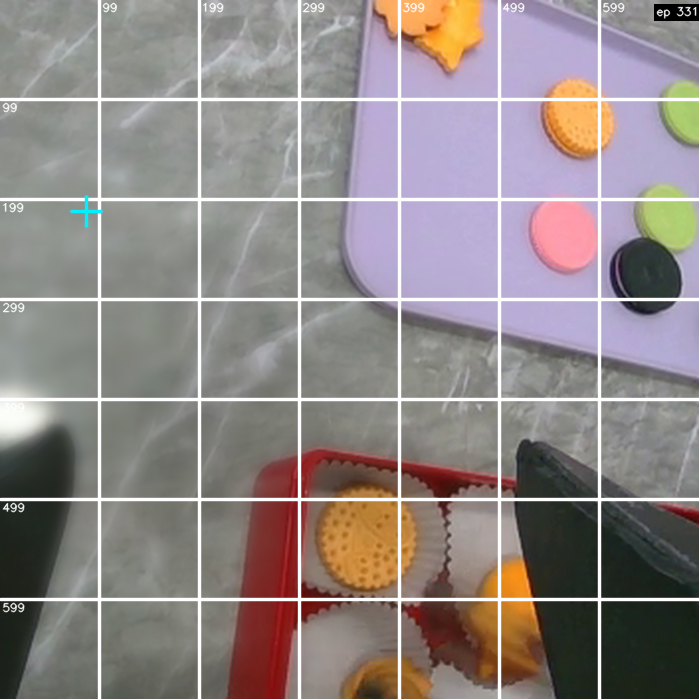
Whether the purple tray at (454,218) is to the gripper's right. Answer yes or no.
yes
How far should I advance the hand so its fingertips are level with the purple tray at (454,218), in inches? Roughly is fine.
10 inches
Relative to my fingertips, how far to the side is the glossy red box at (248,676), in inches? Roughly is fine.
1 inch to the left
